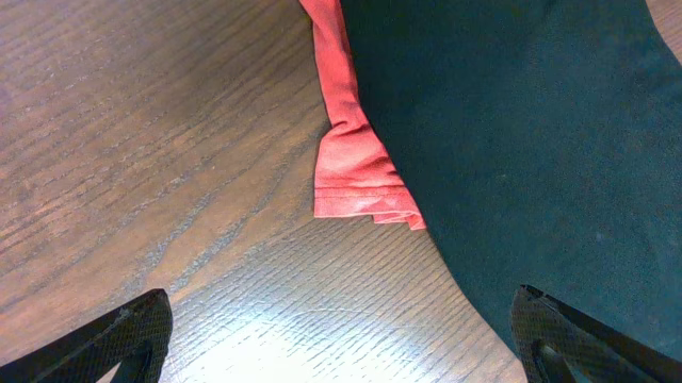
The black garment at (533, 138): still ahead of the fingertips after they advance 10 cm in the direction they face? yes
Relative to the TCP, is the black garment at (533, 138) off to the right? yes
